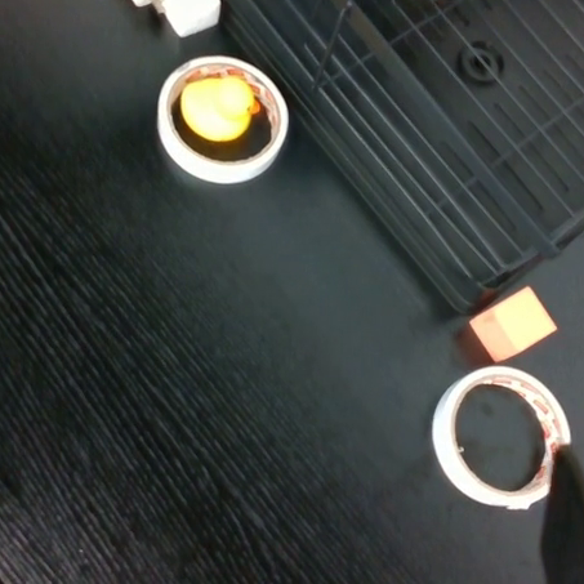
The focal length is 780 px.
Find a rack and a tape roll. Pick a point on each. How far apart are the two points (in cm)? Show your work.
Rack: at (489, 119), depth ≈ 61.8 cm
Tape roll: at (509, 378), depth ≈ 55.7 cm
Difference in the image plane ≈ 19.7 cm
Depth difference = 61.8 - 55.7 = 6.1 cm
Distance = √(difference in the image plane² + depth difference²) = √(19.7² + 6.1²) = 20.6 cm
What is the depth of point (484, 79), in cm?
63.0
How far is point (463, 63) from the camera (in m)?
0.63
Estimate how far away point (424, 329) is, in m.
0.57
